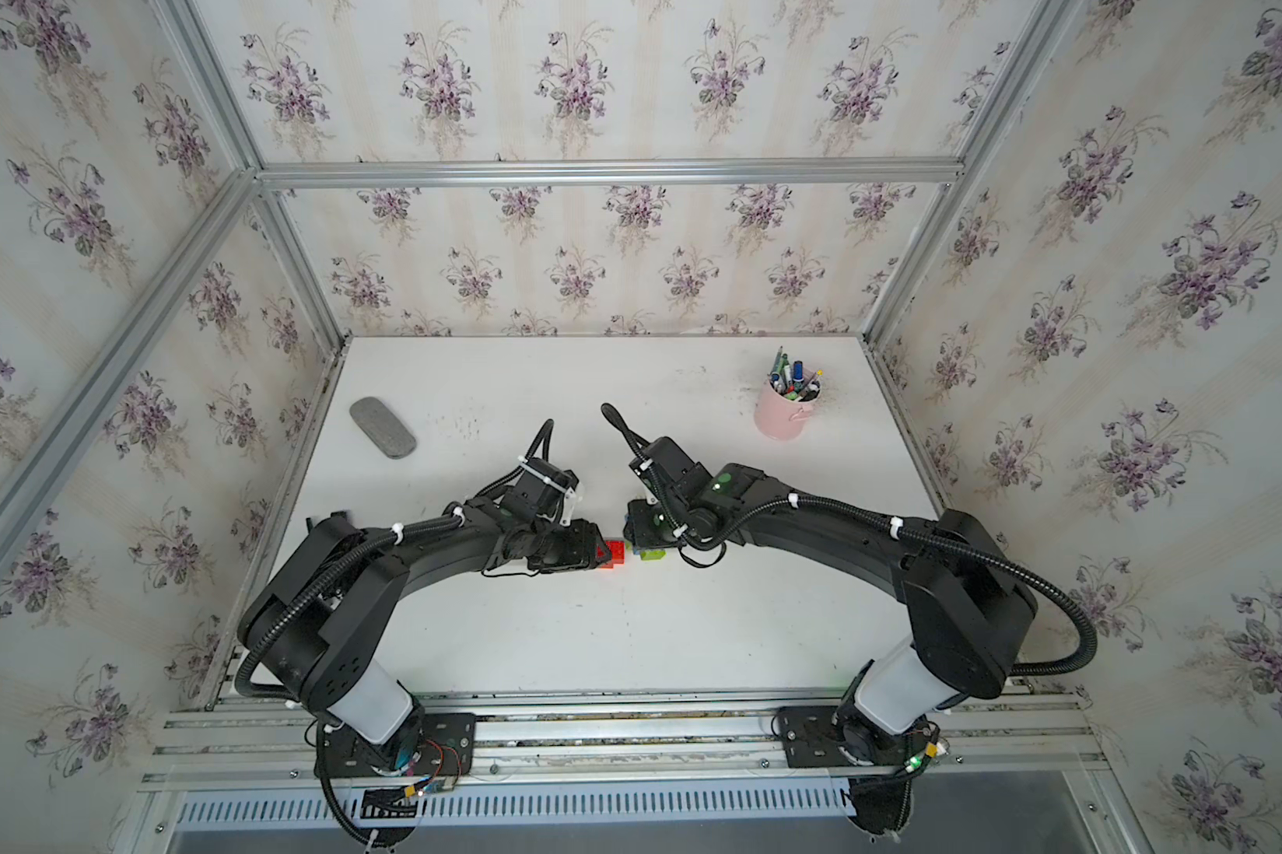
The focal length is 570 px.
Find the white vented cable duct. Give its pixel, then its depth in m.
(669, 801), 0.707 m
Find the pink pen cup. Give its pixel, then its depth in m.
(784, 401), 0.979 m
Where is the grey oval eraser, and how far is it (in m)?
(379, 422), 1.040 m
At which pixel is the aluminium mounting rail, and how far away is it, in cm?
(525, 736), 75.7 cm
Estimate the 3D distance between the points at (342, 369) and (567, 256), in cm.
51.6
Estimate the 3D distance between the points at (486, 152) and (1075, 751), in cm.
121.3
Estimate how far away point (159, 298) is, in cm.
72.6
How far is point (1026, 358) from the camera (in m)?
0.874
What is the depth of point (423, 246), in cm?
109.3
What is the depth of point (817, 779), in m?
0.723
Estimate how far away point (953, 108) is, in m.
0.907
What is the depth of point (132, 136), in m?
0.719
